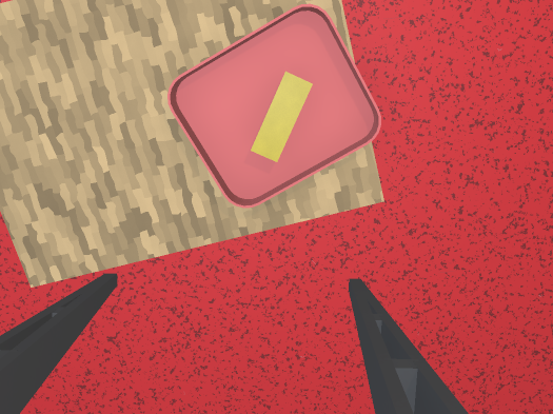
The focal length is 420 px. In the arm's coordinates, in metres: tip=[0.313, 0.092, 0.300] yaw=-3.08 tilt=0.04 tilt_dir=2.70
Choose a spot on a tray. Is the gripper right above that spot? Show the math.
Tray: pixel (247, 92)
Where the gripper would land: (265, 150)
Gap right in the image ≈ -0.020 m
Gap up in the image ≈ 0.056 m
Image right, in the arm's axes = (cos(yaw), sin(yaw)) = (cos(-3.08), sin(-3.08)) = (-0.998, -0.062)
Image up, in the arm's axes = (-sin(yaw), cos(yaw)) = (0.062, -0.998)
Move = gap right × image right + gap up × image up = -0.020 × (-0.998, -0.062) + 0.056 × (0.062, -0.998) = (0.023, -0.055) m
New position = tip + move = (0.313, 0.092) + (0.023, -0.055) = (0.336, 0.037) m
Distance to move = √(0.023² + (-0.055)²) = 0.060 m
Lined up (within 0.02 m)? 0.060 ≥ 0.02, so no
